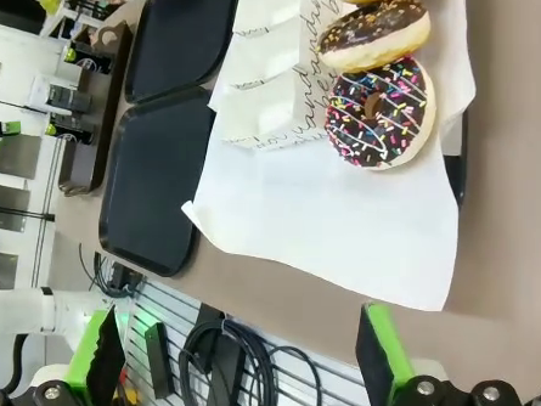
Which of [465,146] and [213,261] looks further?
[213,261]

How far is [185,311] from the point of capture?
786 mm

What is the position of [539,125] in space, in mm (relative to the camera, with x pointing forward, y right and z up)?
(267, 188, 51)

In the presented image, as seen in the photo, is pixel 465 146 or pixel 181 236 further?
pixel 181 236

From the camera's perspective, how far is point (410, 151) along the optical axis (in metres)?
0.305

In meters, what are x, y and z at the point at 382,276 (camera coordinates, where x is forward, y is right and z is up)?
(0.328, 0.086, -0.056)

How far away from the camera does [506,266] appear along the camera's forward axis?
277 mm

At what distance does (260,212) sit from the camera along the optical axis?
0.431 meters

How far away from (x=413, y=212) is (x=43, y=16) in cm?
372.3

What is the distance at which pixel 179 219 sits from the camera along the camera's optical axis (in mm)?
576

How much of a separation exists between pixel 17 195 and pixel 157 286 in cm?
318.6

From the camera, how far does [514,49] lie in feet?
0.925

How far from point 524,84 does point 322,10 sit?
0.673 feet

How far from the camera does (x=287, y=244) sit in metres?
0.400

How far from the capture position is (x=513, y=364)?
25.9 centimetres

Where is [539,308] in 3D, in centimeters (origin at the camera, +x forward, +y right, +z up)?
(25.3, 18.0, -6.9)

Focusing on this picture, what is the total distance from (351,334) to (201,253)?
0.244m

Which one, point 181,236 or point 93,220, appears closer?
point 181,236

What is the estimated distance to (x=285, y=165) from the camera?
42.1 centimetres

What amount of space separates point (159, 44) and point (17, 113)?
317.4 centimetres

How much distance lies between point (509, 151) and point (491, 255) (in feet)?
0.243

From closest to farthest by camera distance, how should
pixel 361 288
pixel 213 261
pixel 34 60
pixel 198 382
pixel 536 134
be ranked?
pixel 536 134
pixel 361 288
pixel 213 261
pixel 198 382
pixel 34 60

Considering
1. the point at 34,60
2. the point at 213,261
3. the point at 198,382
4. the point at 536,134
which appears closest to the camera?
the point at 536,134
